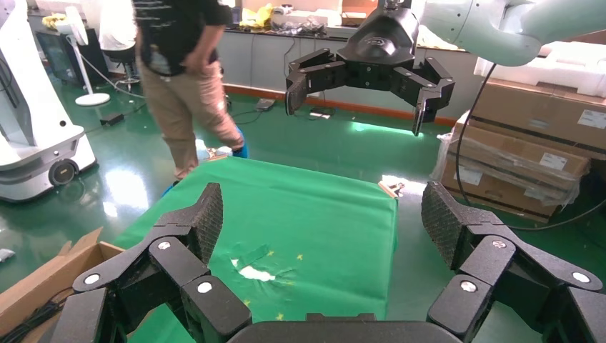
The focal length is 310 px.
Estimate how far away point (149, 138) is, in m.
2.686
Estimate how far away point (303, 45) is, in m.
3.121
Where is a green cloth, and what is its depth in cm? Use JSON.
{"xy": [310, 224], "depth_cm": 71.9}
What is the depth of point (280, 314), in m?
0.538
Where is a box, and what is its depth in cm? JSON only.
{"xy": [554, 117], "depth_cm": 153.0}
